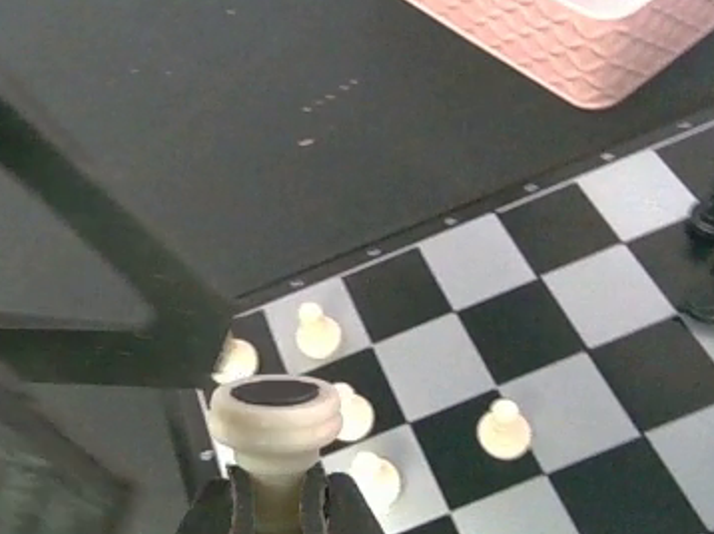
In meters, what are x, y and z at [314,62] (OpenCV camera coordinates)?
(-0.022, -0.101, 0.384)

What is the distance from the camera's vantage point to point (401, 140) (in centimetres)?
34.9

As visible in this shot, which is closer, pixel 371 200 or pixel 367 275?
pixel 367 275

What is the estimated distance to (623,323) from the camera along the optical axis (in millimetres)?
273

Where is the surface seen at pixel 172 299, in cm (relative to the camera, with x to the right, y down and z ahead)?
(-3.2, 0.6, 13.5)

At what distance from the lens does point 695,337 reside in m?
0.267

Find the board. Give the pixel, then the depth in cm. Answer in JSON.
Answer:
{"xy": [621, 295], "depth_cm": 27.9}

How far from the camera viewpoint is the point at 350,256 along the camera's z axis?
0.993 feet

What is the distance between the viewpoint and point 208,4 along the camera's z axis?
0.422m

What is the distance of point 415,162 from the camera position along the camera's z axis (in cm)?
34.1

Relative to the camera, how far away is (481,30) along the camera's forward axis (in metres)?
0.363

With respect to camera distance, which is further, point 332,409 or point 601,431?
point 601,431

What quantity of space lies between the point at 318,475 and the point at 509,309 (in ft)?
0.650

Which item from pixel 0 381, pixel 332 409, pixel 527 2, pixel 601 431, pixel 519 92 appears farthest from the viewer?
pixel 519 92

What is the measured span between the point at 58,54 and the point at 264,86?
0.131 metres

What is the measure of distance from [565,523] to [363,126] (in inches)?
7.47

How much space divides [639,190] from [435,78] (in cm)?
11.1

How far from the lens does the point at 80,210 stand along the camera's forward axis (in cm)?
13.2
